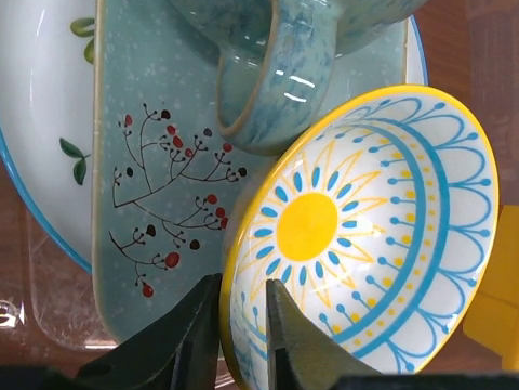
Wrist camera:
Estimate the distance between the fingertips and the yellow-and-blue patterned bowl at [373, 218]. I need it in inches.
~2.9 in

I need the approach-axis distance from the fingertips to the teal mug at [282, 13]. I need it in inches.
~1.1 in

For alignment with the teal mug at [282, 13], is a left correction of the hand required? Return a boolean.
false

